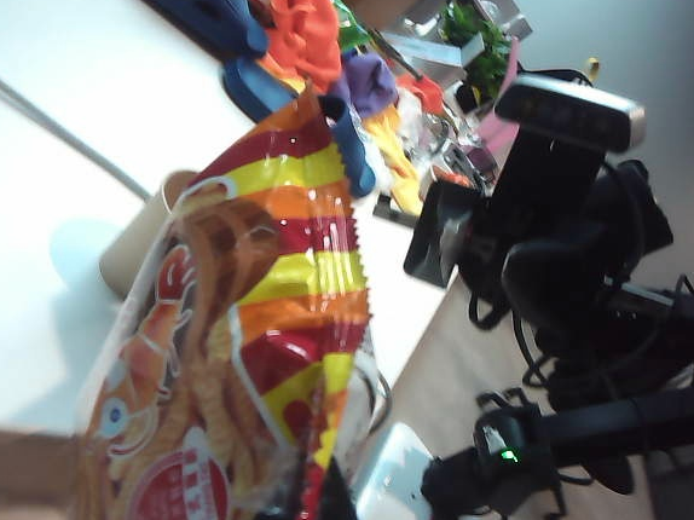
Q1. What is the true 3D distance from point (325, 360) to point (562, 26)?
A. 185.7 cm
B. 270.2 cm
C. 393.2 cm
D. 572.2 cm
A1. C.

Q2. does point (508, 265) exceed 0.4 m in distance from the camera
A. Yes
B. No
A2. B.

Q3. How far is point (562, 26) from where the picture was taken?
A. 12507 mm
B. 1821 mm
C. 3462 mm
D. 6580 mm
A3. C.

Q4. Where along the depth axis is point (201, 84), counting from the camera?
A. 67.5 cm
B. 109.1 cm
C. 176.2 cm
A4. A.

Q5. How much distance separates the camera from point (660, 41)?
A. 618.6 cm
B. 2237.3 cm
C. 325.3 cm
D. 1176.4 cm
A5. C.

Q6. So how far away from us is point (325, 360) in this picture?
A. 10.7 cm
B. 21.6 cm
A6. A.

